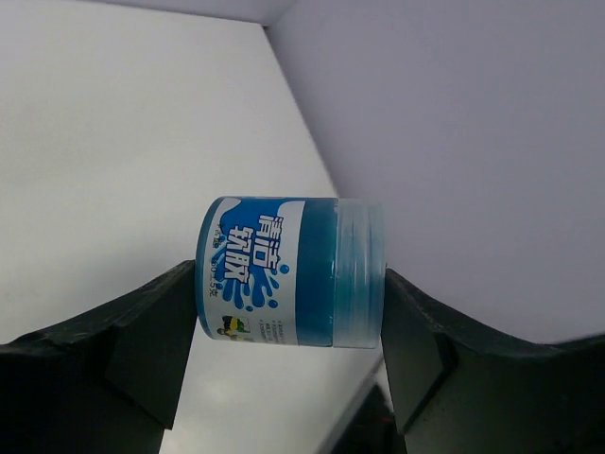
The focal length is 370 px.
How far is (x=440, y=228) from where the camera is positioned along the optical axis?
0.716 metres

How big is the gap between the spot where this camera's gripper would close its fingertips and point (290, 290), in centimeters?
1.6

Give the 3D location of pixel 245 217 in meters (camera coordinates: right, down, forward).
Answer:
(-0.022, -0.005, 0.142)

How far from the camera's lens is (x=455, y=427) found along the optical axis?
73mm

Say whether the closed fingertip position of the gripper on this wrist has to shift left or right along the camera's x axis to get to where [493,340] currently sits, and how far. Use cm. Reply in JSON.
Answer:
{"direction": "right", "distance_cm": 4.4}

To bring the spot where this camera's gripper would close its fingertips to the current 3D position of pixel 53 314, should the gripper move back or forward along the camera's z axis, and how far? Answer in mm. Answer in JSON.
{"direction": "forward", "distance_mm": 209}

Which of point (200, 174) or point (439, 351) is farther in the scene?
point (200, 174)

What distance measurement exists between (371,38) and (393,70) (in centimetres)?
7.1

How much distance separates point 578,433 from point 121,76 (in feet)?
1.847

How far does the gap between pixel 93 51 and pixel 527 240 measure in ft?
2.367

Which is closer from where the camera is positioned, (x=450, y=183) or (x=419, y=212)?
(x=450, y=183)

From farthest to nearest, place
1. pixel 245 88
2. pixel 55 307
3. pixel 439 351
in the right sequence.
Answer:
1. pixel 245 88
2. pixel 55 307
3. pixel 439 351

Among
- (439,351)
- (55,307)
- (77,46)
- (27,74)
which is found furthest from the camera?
(77,46)

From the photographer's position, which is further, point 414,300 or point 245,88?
point 245,88

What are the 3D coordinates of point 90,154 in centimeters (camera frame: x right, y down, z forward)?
(-24.5, -8.8, 42.5)

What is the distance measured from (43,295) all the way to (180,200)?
199 millimetres

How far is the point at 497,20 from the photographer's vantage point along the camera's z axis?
56.3cm

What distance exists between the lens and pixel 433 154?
677mm

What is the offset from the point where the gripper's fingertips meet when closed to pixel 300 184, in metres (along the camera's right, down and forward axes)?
(0.001, -0.104, 0.567)

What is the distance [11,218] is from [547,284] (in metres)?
0.776

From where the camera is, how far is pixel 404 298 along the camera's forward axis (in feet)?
0.348

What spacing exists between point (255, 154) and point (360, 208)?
0.521 m

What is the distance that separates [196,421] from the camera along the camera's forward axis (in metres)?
0.439

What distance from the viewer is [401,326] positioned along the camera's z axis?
109 mm

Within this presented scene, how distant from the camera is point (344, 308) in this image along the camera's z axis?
133mm

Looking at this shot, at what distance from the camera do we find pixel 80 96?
1.425ft

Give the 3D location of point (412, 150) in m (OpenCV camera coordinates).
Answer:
(0.206, -0.149, 0.694)
